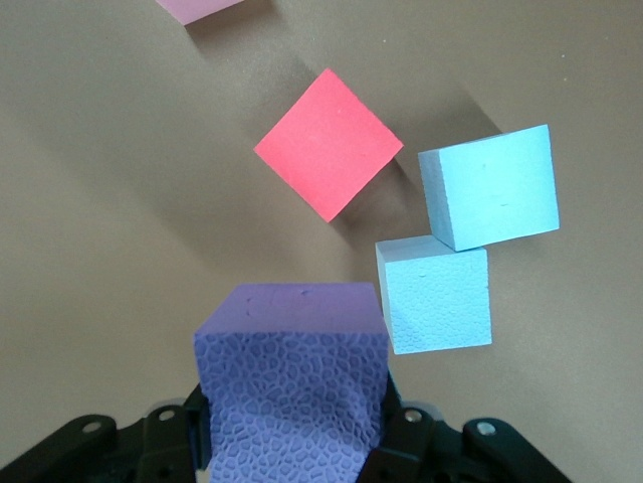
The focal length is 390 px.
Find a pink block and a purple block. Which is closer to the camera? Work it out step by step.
Pink block: at (329, 145), depth ≈ 21.9 cm
Purple block: at (293, 354), depth ≈ 12.2 cm
Comparison: 12.2 < 21.9
Answer: purple block
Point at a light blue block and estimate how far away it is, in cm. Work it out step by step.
Position in the image: (489, 188)
Edges: (427, 204), (552, 176)
Apparent span = √((552 − 427)² + (204 − 176)²) = 128 px
True span ≈ 7.6 cm
Depth = focal length × true span ÷ apparent span = 390 × 7.6 ÷ 128 = 23.2 cm
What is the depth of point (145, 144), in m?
0.281
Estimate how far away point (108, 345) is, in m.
0.312
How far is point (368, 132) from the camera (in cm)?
21.7
